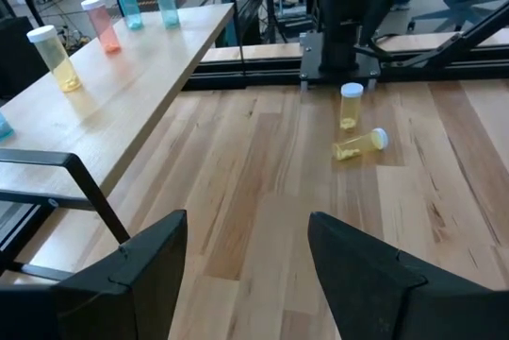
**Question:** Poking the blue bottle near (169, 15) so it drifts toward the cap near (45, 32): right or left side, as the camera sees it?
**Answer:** Right.

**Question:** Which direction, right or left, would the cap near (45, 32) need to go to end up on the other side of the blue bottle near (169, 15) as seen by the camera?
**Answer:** Right.

